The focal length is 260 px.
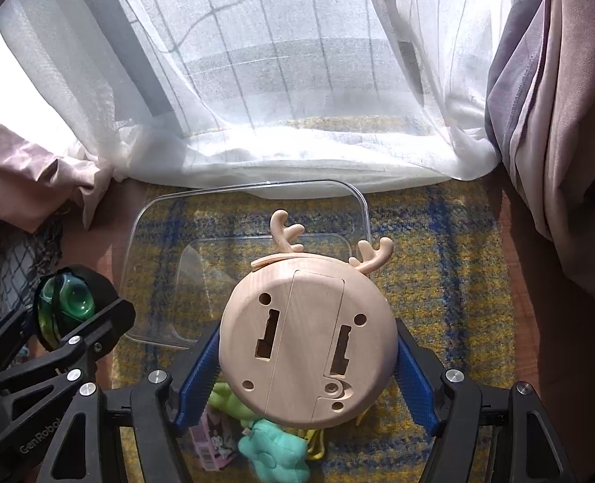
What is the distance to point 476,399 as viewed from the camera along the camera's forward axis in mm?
51

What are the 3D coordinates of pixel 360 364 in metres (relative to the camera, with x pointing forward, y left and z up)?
(0.078, -0.020, -0.040)

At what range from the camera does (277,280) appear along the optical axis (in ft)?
0.281

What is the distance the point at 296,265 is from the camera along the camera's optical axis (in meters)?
0.088

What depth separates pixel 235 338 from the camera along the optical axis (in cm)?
8.4

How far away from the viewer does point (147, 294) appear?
0.773ft

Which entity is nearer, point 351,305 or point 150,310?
point 351,305

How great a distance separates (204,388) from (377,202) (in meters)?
0.212

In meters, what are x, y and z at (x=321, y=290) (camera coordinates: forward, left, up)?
(0.083, -0.008, -0.016)

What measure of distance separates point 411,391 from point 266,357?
0.051 m

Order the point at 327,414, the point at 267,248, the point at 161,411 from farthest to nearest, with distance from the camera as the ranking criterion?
the point at 267,248
the point at 327,414
the point at 161,411

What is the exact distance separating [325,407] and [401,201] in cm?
20.6

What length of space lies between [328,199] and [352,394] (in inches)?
7.35

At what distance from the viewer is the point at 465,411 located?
0.157ft

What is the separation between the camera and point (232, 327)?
0.278 feet

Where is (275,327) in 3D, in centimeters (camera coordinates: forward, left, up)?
(8.4, 0.7, -2.9)

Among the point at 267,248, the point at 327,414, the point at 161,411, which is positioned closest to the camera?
the point at 161,411

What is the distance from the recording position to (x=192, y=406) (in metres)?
0.063

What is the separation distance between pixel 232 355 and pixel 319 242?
0.545 feet

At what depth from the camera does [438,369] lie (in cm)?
6.8

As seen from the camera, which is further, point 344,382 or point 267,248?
point 267,248

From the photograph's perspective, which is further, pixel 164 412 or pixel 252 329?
pixel 252 329

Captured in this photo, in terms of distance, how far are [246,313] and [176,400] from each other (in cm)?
3.8
